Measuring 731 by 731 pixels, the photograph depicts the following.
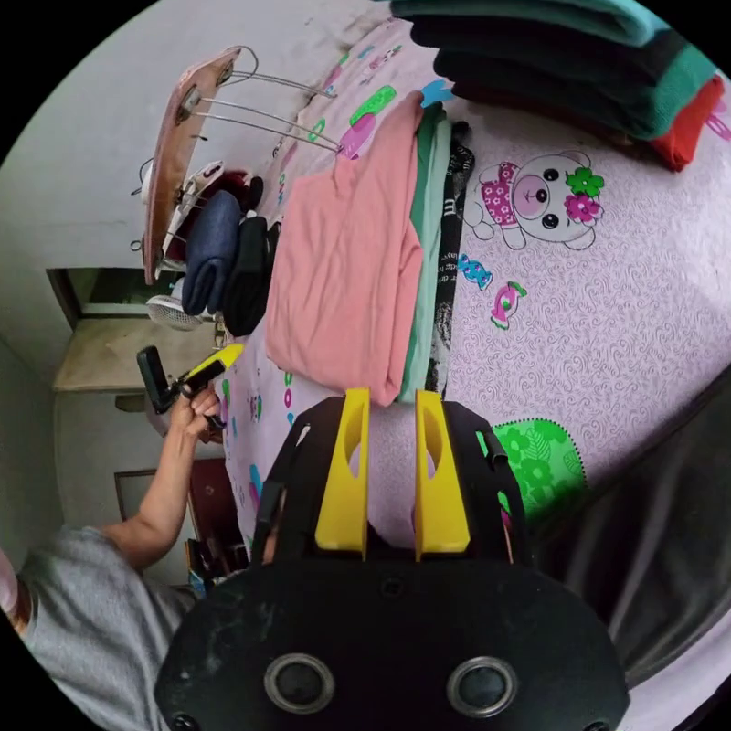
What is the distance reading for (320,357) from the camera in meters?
0.37

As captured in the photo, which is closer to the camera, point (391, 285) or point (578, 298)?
point (578, 298)

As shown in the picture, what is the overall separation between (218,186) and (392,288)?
4.742ft

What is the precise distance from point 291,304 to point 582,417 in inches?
18.09

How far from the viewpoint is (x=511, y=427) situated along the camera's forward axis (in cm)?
23.3

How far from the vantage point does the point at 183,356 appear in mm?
2276

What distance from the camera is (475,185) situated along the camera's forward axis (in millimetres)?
273

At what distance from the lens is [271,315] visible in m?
0.51

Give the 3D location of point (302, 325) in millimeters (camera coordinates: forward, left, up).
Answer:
(421, 104, 67)

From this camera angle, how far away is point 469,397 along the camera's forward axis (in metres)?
0.27

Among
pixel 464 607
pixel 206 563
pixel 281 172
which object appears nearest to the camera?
pixel 464 607

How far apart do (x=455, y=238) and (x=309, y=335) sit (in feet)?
0.84

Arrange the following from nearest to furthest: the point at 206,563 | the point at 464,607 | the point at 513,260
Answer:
the point at 464,607 → the point at 513,260 → the point at 206,563

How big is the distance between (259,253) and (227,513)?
4.29 metres

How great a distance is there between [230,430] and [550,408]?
1.40 meters

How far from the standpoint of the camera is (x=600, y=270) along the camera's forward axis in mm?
168

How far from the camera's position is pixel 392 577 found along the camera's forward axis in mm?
43

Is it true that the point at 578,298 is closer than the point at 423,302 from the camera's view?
Yes

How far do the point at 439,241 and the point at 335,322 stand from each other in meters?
0.17

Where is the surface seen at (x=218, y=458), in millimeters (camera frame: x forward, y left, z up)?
(3680, 2441, -1458)

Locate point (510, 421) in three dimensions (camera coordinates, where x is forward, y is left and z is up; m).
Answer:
(0.235, -0.150, -0.057)

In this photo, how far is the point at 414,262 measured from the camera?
0.906 feet
